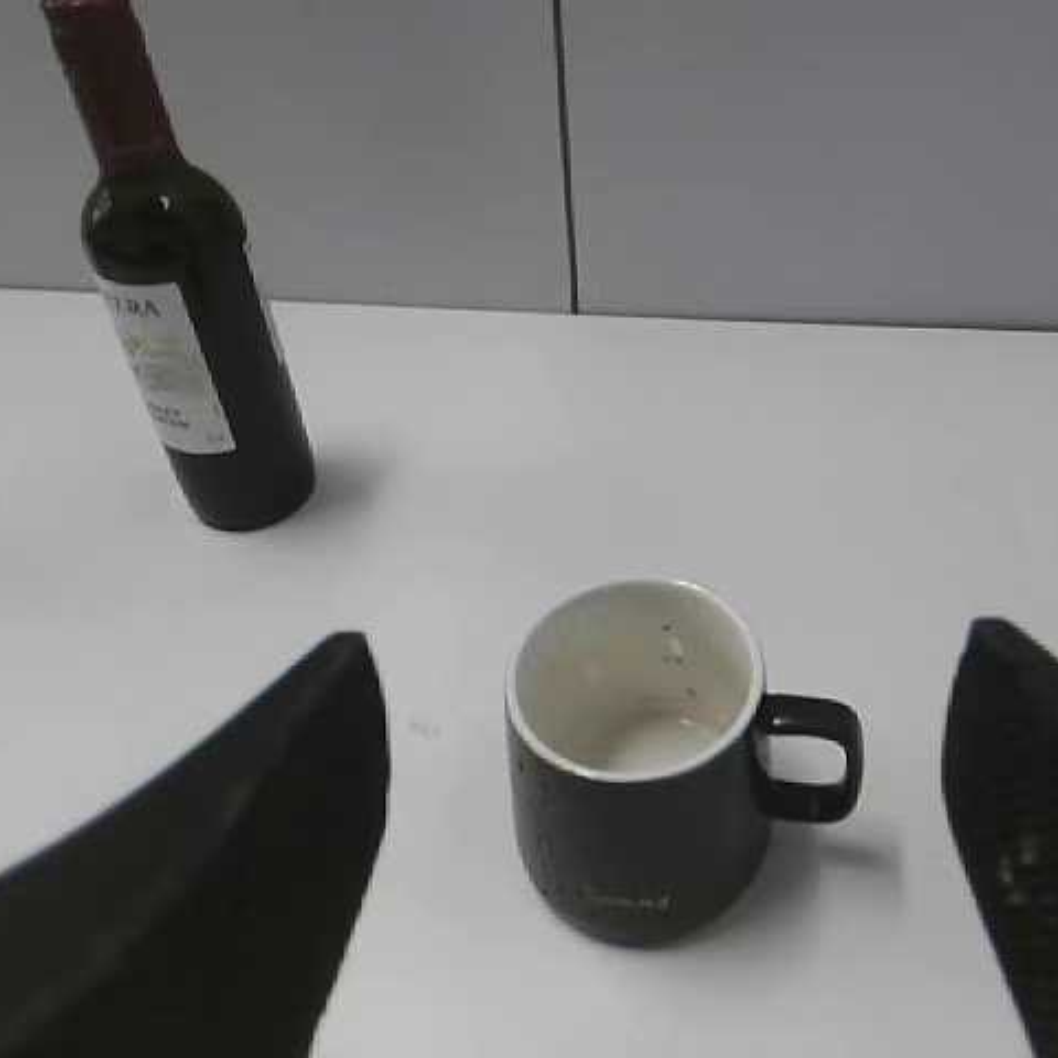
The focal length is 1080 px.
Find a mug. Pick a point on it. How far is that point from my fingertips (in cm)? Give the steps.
Where the fingertips would meet: at (673, 715), depth ≈ 12.1 cm
Mug: at (642, 710), depth ≈ 39.3 cm
Ahead = object depth - fingertip depth = 39.3 - 12.1 = 27.2 cm
Right of the fingertips ≈ -1.4 cm
Down from the fingertips ≈ 5.5 cm
Straight-line distance = √(ahead² + right² + down²) = √(27.2² + (-1.4)² + 5.5²) = 27.8 cm
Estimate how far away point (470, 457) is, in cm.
52.4
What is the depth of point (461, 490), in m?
0.51
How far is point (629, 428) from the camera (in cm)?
54.0
